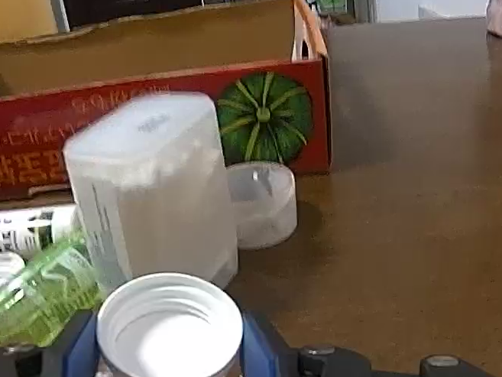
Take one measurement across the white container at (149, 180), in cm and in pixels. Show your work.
Actual size ≈ 6.2 cm
Edges: (79, 209), (227, 183)
Apparent size = √((227 − 79)² + (209 − 183)²) = 150 px
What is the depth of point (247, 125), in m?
0.319
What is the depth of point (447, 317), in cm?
20.4
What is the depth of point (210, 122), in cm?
22.2
